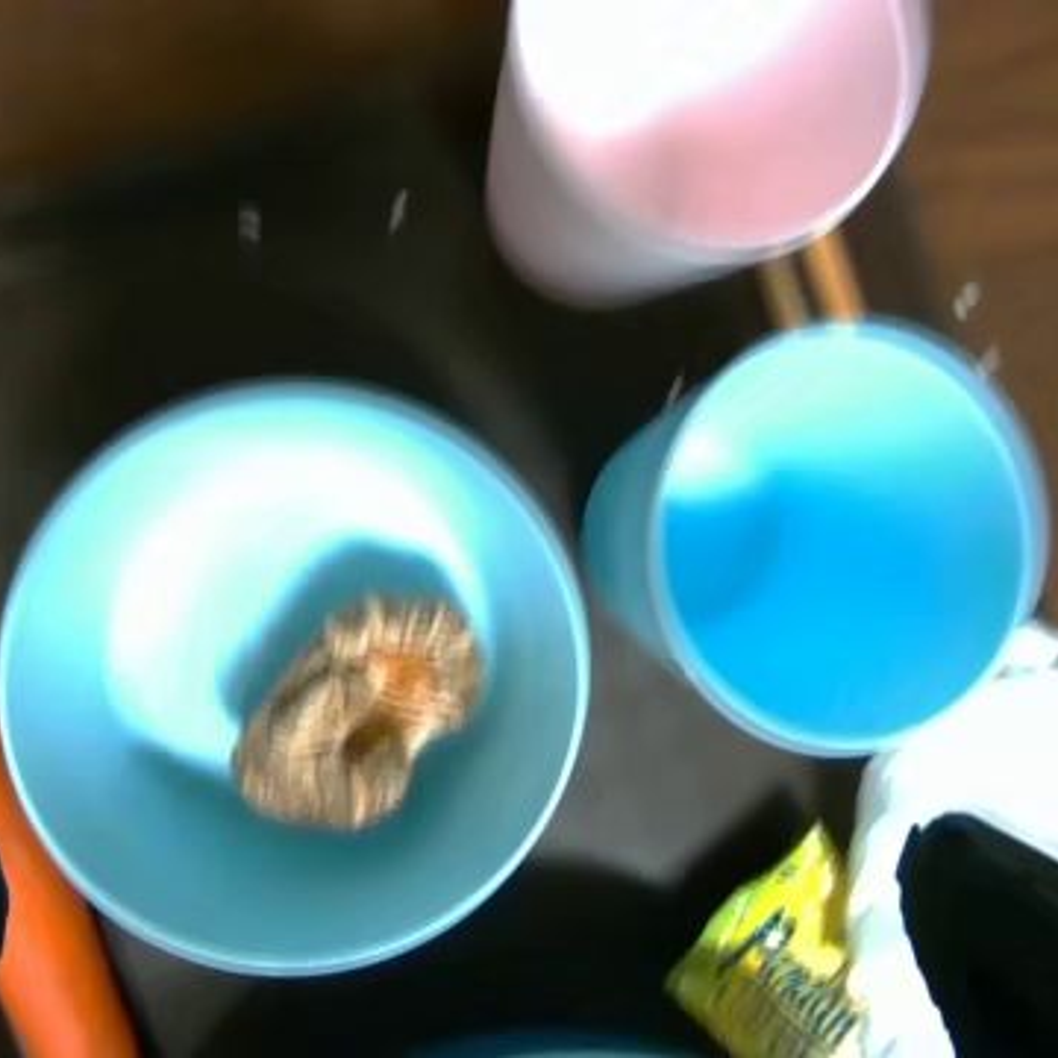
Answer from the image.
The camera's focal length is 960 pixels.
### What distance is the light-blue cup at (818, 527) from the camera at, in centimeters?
~22.8cm.

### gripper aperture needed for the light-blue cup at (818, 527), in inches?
~3.1in.

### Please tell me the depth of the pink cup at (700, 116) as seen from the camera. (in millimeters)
~183mm.

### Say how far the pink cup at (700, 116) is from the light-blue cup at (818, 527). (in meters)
~0.099m.

